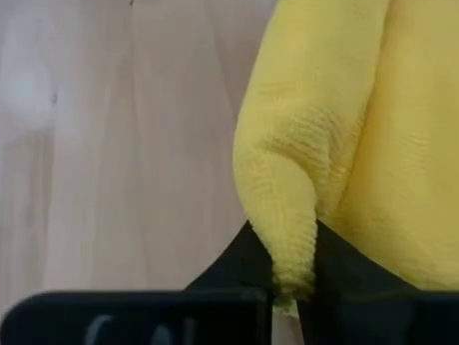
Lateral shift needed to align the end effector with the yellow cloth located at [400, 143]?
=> Right: 3.9 centimeters.
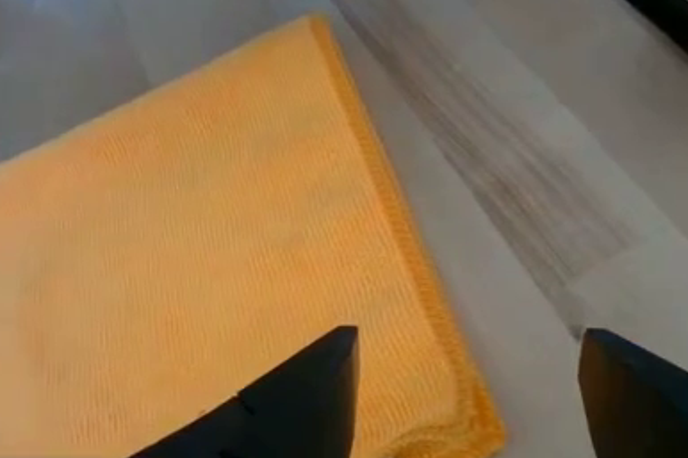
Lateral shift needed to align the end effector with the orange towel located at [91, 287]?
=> Left: 14.1 centimeters.
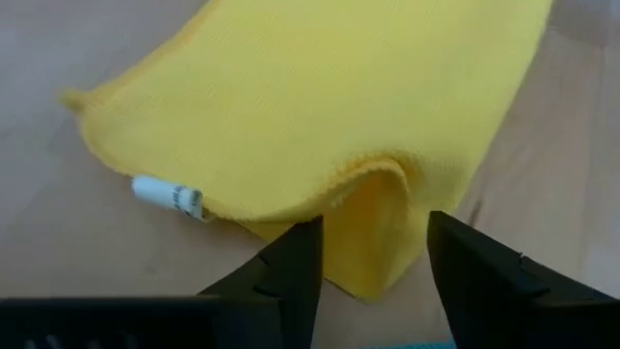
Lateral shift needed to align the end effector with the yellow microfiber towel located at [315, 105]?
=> Left: 2.1 centimeters.
